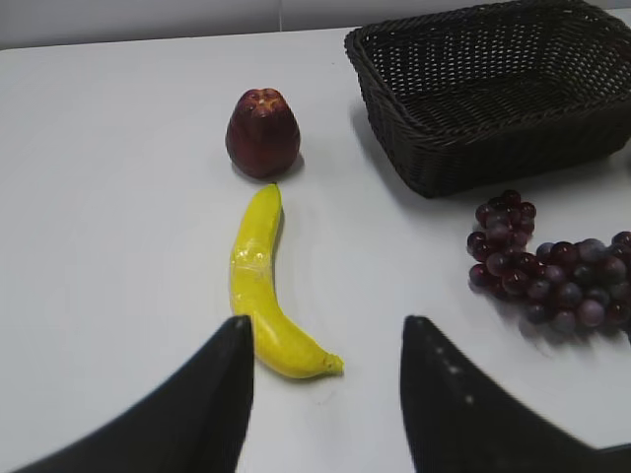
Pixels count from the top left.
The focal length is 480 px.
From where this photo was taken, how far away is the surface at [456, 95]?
The distance between the lens and the surface at [456, 95] is 57.5 centimetres.

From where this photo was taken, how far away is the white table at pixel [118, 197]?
The distance between the lens and the white table at pixel [118, 197] is 47.2 centimetres.

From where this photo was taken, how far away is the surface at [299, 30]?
The distance between the lens and the surface at [299, 30] is 74.2 centimetres.

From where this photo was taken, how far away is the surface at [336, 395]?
The distance between the lens and the surface at [336, 395] is 34.9 centimetres.

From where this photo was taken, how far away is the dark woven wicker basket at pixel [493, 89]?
The distance between the lens and the dark woven wicker basket at pixel [493, 89] is 58.3 centimetres.

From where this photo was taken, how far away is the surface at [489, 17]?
The distance between the lens and the surface at [489, 17] is 54.8 centimetres.

